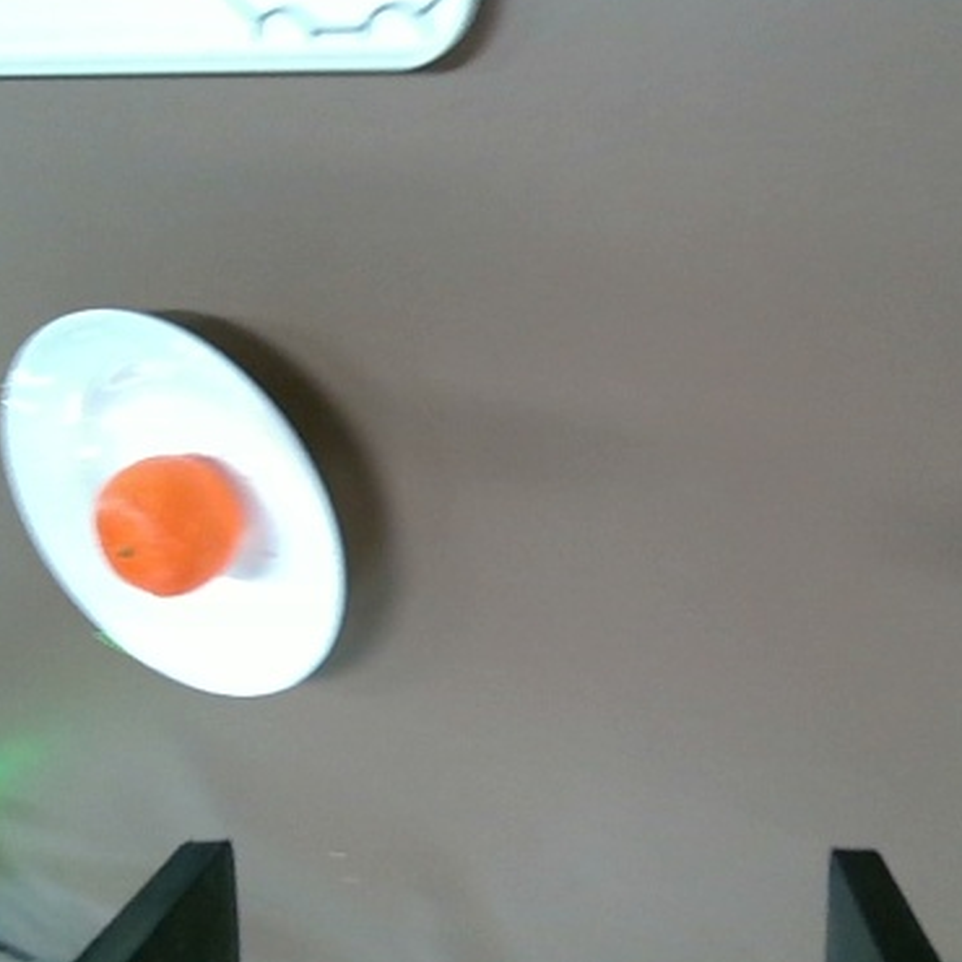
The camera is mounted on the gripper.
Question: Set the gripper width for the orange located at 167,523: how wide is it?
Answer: Roughly 7.6 cm

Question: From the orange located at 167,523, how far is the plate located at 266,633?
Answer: Roughly 8.7 cm

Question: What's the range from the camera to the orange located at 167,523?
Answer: Roughly 50.2 cm

